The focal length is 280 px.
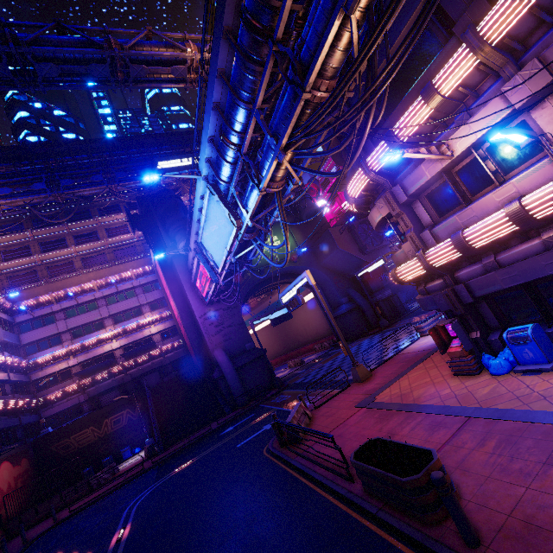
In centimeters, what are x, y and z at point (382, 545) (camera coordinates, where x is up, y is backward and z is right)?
(-524, -538, 206)

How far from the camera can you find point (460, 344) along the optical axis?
10344 mm

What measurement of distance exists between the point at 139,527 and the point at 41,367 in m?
32.8

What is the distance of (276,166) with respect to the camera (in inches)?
486

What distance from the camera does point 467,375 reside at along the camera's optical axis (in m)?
10.2

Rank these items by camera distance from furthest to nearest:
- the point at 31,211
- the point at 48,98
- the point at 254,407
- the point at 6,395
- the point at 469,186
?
the point at 48,98, the point at 31,211, the point at 6,395, the point at 254,407, the point at 469,186

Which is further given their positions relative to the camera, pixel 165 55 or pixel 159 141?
pixel 159 141

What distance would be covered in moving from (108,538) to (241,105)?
64.2ft

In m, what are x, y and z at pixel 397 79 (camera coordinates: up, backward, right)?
(7.87, -11.02, 4.80)

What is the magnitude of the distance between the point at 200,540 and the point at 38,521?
2174 cm

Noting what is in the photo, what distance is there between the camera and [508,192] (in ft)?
28.2

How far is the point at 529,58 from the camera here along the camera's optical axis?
7.52m

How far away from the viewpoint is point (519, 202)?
799 cm

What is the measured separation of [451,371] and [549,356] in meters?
3.06

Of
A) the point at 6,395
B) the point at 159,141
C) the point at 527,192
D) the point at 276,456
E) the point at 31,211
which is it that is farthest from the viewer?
the point at 159,141

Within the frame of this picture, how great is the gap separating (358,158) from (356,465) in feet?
38.0

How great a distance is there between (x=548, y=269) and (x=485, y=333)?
128 inches

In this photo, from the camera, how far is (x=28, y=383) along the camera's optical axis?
33.2 metres

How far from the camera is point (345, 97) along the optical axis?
9.23m

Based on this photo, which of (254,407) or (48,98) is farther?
(48,98)

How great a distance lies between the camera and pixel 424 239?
11.3 m

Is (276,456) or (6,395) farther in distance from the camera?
(6,395)

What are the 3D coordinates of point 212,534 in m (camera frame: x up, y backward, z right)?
(-7.95, -8.52, -1.96)
